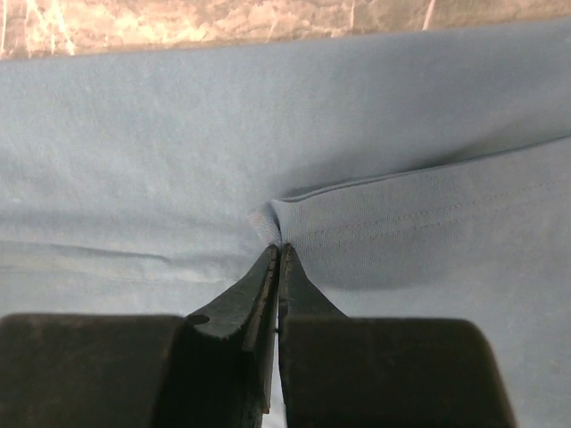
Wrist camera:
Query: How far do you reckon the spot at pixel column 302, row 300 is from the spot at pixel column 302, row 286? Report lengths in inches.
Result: 0.4 inches
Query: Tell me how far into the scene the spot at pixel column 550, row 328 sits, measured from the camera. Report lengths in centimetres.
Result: 18.3 centimetres
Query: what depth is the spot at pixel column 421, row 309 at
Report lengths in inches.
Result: 7.1 inches
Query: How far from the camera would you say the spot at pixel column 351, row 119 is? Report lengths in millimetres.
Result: 153 millimetres
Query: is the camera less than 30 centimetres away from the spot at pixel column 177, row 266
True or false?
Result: True
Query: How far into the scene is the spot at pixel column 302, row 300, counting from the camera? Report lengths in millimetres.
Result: 88 millimetres
